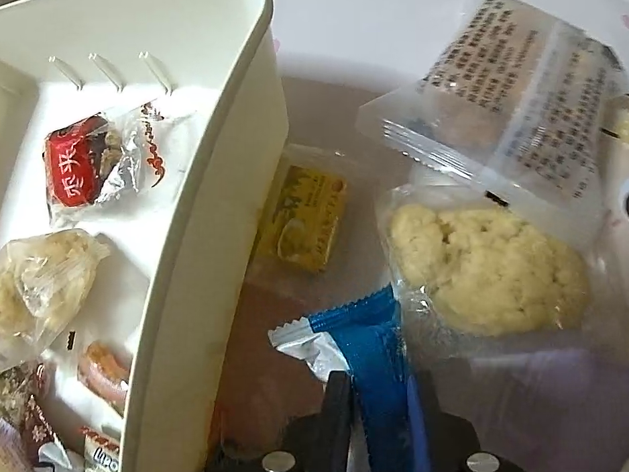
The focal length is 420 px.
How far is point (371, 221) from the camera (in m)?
0.184
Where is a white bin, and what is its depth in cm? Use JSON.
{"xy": [214, 202], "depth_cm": 11.8}
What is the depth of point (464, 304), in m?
0.152
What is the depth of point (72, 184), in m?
0.160
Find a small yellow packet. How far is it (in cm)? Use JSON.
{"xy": [305, 222], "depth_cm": 16.9}
